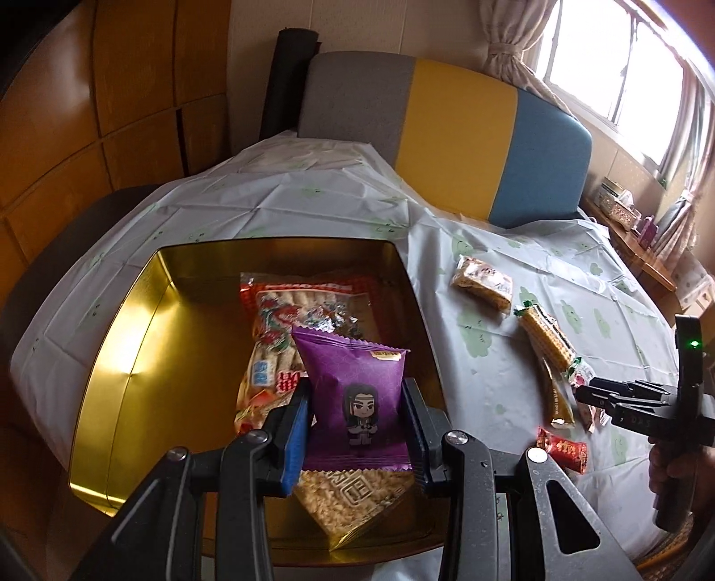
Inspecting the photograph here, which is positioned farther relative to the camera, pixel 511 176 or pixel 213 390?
pixel 511 176

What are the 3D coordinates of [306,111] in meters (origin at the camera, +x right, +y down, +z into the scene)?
(-0.170, -0.707, 0.772)

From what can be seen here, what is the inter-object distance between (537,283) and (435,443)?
40.3cm

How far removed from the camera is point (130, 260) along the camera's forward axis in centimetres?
30.6

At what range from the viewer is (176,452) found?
0.209ft

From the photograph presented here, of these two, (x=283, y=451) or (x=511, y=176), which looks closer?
(x=283, y=451)

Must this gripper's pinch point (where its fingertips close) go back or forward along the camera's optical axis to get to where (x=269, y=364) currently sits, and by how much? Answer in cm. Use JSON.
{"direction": "forward", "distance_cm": 7.1}

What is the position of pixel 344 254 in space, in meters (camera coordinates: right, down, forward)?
(-0.011, -0.061, 0.286)

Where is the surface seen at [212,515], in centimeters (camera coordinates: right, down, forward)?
(-10.3, 14.7, 13.7)

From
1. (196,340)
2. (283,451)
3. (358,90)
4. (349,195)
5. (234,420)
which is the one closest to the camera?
(283,451)

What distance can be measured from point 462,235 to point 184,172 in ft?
3.632

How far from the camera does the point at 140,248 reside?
324 mm

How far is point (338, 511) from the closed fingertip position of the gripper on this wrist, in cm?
8.7

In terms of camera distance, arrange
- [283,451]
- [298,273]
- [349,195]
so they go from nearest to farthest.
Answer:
[283,451] < [298,273] < [349,195]

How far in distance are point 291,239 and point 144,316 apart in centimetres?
18.2

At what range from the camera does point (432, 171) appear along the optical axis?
82.3 centimetres

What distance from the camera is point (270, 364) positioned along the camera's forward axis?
20.1 cm

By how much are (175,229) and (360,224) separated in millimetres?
296

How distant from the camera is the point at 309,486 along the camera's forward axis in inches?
5.62

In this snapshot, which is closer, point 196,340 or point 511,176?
point 196,340

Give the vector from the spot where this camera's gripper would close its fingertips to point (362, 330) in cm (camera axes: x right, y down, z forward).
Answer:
(0.7, -1.7, 11.7)

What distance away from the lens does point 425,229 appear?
14.63 inches

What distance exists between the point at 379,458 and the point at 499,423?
17.0 centimetres

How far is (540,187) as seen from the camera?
2.458ft

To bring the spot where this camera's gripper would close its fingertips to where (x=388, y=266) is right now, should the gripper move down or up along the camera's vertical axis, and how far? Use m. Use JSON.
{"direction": "up", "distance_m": 0.083}

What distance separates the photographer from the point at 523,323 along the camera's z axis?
276mm

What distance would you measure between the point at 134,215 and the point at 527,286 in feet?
2.327
